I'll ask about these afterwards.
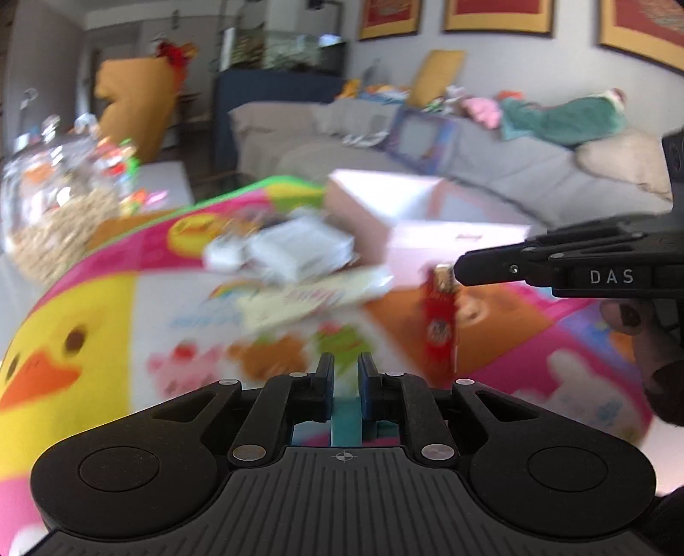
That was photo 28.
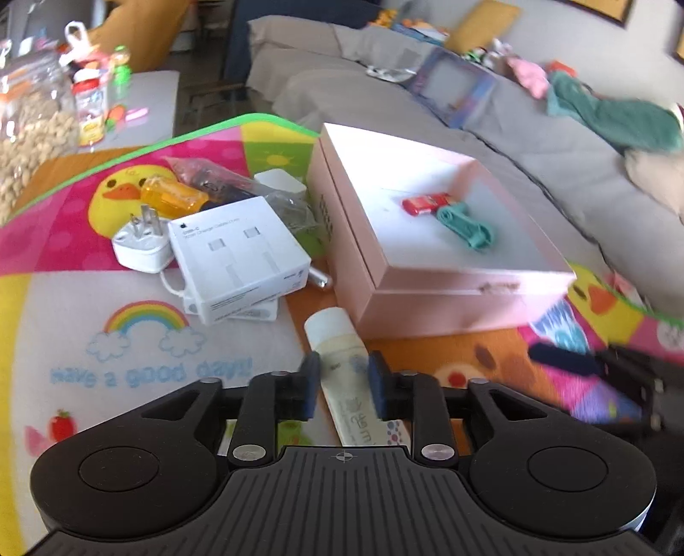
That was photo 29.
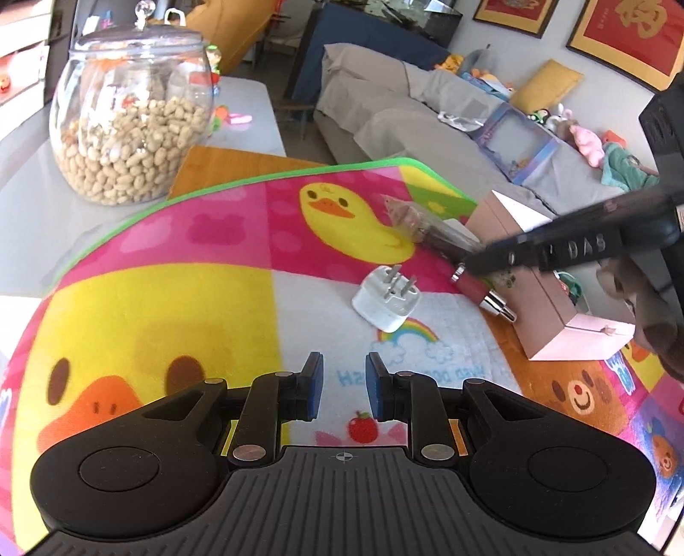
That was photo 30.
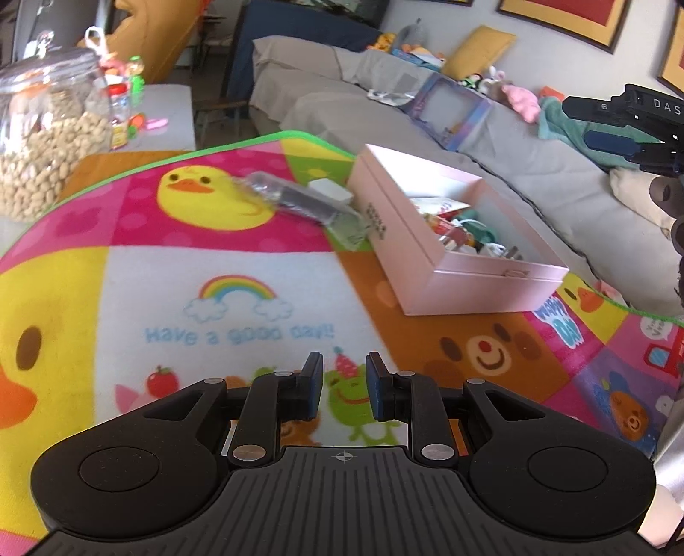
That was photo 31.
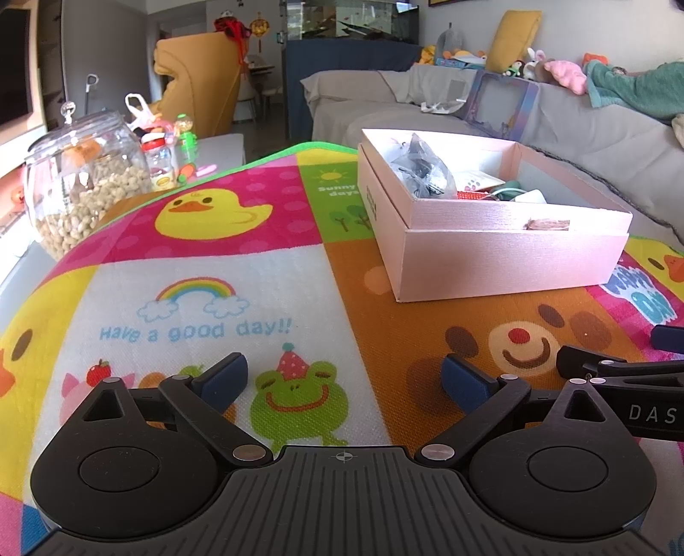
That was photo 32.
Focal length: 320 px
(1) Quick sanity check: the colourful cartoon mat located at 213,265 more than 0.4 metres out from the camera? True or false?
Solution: False.
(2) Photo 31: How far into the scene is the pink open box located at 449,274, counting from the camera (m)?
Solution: 0.23 metres or so.
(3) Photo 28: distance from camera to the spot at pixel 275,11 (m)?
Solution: It's roughly 2.64 metres from the lens.
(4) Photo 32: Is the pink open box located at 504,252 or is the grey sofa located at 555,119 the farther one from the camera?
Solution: The grey sofa is farther.
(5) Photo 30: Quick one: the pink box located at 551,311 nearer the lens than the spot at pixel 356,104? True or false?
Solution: True.
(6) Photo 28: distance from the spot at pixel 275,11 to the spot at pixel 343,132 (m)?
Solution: roughly 2.41 metres
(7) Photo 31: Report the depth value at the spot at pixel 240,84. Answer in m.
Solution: 1.74 metres, roughly.
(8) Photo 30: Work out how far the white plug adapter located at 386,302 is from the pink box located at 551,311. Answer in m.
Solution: Approximately 0.16 metres.
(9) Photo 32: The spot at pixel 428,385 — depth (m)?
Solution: Around 0.15 metres.
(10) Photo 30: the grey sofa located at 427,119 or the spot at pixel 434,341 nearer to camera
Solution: The spot at pixel 434,341, it seems.
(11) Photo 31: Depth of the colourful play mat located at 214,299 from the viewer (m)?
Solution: That's 0.20 metres.
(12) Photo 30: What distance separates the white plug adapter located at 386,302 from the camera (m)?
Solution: About 0.21 metres.
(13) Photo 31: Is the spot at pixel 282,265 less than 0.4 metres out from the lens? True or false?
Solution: True.
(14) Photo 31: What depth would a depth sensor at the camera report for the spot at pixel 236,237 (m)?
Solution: It's 0.26 metres away.
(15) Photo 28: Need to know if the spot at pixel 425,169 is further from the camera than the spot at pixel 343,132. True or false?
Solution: False.
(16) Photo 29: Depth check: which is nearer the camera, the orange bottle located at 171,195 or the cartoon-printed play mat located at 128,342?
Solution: The cartoon-printed play mat is nearer.
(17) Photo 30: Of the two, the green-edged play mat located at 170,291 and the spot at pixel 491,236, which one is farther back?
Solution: The spot at pixel 491,236, I'd say.
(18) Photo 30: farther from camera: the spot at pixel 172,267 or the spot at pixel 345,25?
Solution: Probably the spot at pixel 345,25.
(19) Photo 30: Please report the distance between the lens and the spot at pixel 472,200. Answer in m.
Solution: 0.46 metres.
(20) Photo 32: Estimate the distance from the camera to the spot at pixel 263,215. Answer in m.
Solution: That's 0.29 metres.
